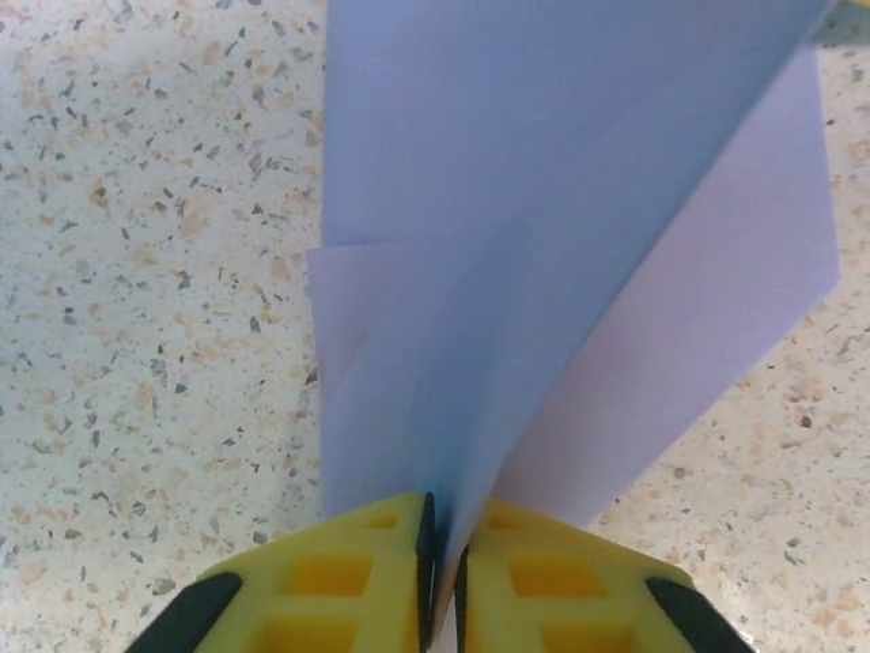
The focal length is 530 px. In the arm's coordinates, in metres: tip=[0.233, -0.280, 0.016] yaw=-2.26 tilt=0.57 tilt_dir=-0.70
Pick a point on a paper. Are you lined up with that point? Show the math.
Paper: at (521, 143)
Going straight down, the gripper lands at: (442, 520)
Gap right in the picture ≈ 0.016 m
Gap up in the picture ≈ 0.072 m
Picture right, in the arm's axes = (cos(yaw), sin(yaw)) = (cos(-2.26), sin(-2.26)) = (-0.636, -0.772)
Picture up, in the arm's axes = (-sin(yaw), cos(yaw)) = (0.772, -0.636)
Move = gap right × picture right + gap up × picture up = 0.016 × (-0.636, -0.772) + 0.072 × (0.772, -0.636) = (0.045, -0.058) m
Target = tip + move = (0.233, -0.280) + (0.045, -0.058) = (0.278, -0.338) m
Length of the move = √(0.045² + (-0.058)²) = 0.073 m
Lined up (within 0.02 m)? 0.073 ≥ 0.02, so no
